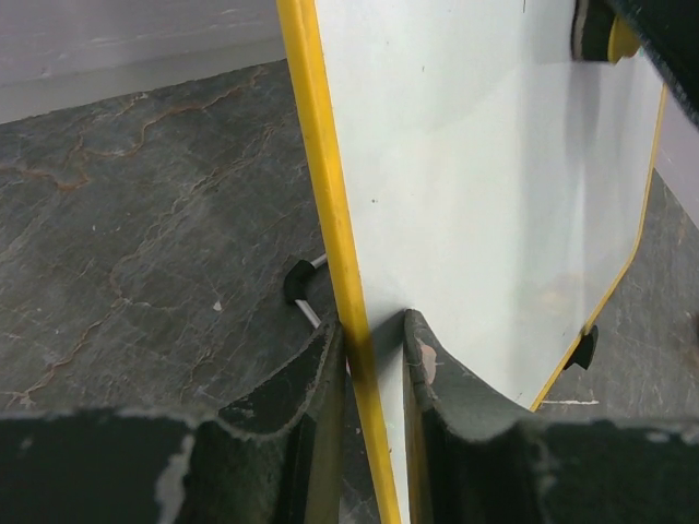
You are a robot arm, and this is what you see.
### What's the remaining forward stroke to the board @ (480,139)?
Estimated 52 mm.

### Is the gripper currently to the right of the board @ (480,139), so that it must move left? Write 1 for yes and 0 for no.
0

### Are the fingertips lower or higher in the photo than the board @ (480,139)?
The fingertips are lower in the photo.

